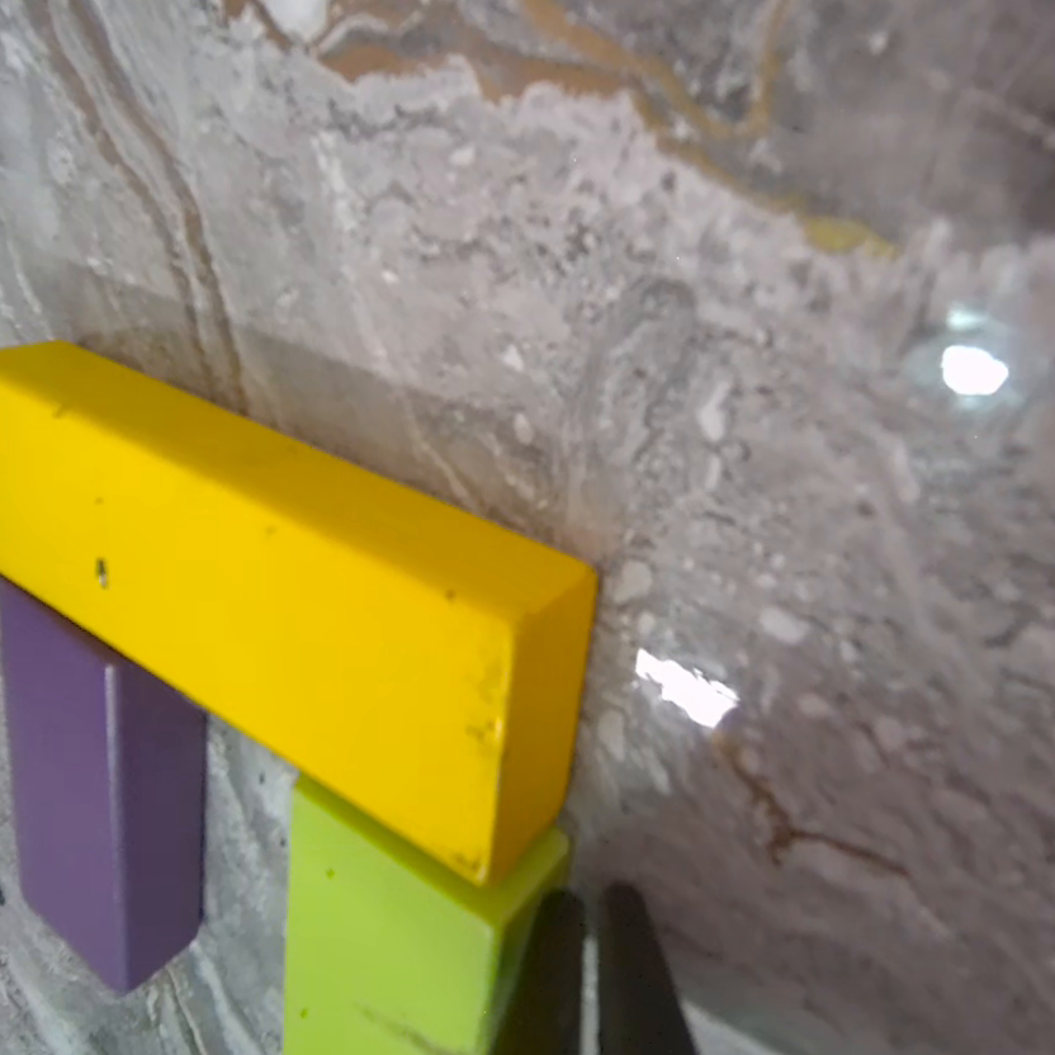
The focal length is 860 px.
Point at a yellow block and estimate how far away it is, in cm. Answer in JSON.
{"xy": [356, 619], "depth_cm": 8.4}
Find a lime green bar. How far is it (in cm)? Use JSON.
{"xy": [398, 941], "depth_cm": 9.3}
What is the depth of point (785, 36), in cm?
6.6
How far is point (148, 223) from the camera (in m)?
0.110
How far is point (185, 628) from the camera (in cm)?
10.0
